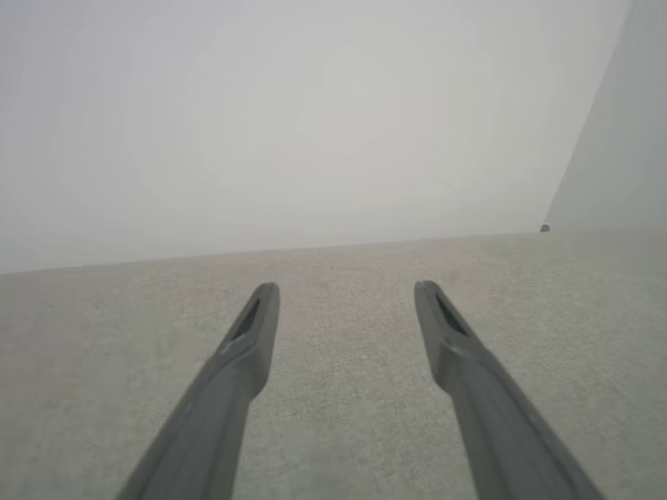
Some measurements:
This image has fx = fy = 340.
The point at column 130, row 37 has a depth from the camera of 37.2 centimetres.
Straight-line distance, the point at column 555, row 414 to the point at column 334, row 137: 42.4 centimetres.
Of the point at column 422, row 31 and the point at column 555, row 414, the one in front from the camera's view is the point at column 555, row 414.
Looking at the point at column 334, row 137 and the point at column 156, row 96, what sits nearer the lens is the point at column 156, row 96.
The distance from the point at column 156, row 96 to the point at column 455, row 230 is 53.9 centimetres.
In camera coordinates, the point at column 455, row 230 has a depth of 66.1 centimetres.
